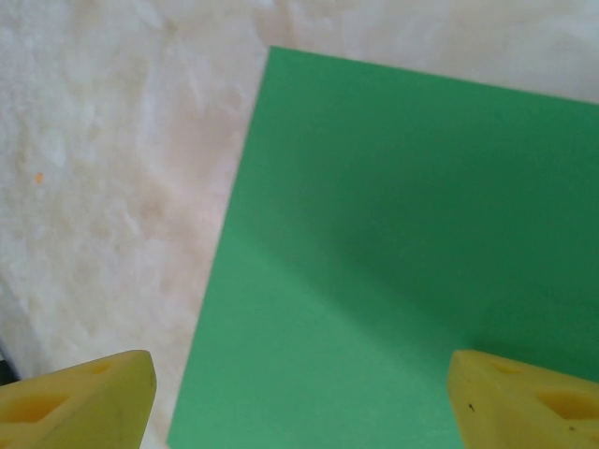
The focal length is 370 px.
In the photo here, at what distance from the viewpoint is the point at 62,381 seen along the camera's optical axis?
2.86 inches

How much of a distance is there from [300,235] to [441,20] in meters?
0.079

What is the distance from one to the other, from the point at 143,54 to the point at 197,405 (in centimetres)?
16.9

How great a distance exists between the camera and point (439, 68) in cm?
10.4

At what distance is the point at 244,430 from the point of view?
15.2 cm

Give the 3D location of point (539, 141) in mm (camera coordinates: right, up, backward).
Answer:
(60, 22, -91)

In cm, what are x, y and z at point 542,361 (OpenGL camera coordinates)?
(6.2, -3.4, -9.2)

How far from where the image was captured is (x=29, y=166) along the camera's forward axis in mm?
255

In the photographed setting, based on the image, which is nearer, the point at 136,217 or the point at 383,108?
the point at 383,108

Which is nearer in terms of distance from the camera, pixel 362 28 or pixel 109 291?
pixel 362 28

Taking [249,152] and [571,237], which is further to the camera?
[249,152]

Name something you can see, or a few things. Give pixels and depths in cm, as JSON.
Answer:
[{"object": "sheet", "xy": [402, 234], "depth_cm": 11.2}]

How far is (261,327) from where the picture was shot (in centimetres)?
14.4

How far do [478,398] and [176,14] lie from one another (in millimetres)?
184

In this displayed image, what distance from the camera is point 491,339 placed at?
0.325ft

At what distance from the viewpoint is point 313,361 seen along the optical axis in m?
0.132

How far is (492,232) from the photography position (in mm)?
98

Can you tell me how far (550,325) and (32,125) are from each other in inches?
12.12
